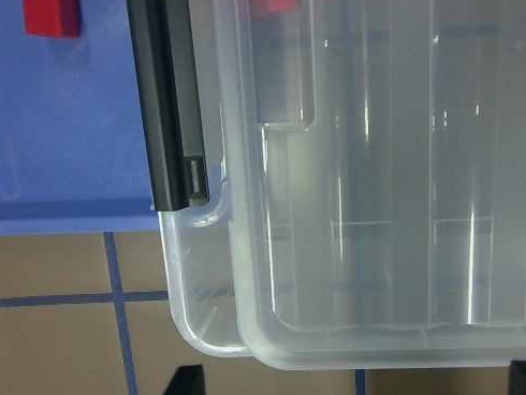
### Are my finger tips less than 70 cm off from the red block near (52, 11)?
Yes

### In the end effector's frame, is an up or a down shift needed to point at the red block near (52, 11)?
Up

